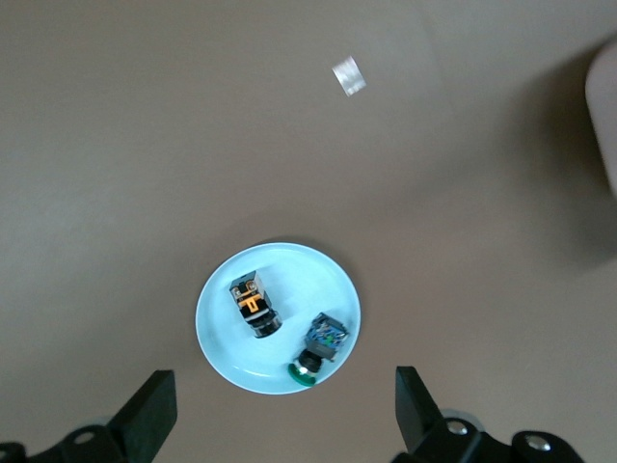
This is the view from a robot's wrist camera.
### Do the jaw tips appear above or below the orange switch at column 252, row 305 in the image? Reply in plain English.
The jaw tips appear below the orange switch at column 252, row 305 in the image.

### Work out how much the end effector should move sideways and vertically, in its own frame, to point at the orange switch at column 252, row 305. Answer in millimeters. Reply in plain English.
To line the gripper up with the orange switch at column 252, row 305 in its own frame, it should move 52 millimeters left and 31 millimeters down.

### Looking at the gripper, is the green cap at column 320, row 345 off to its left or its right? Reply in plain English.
The green cap at column 320, row 345 is positioned to the gripper's right.

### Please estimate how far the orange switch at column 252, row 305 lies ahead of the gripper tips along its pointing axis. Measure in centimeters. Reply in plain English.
The orange switch at column 252, row 305 lies ahead of the gripper tips, along the gripper axis, by 22.6 centimeters.

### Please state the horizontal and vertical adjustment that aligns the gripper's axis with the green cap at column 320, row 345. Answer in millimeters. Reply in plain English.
To line the gripper up with the green cap at column 320, row 345 in its own frame, it should move 20 millimeters right and 83 millimeters down.

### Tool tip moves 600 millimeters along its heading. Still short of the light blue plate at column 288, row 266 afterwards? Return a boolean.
False

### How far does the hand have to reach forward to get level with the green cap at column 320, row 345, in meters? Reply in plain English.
The axial distance from the jaws to the green cap at column 320, row 345 is 0.248 meters.

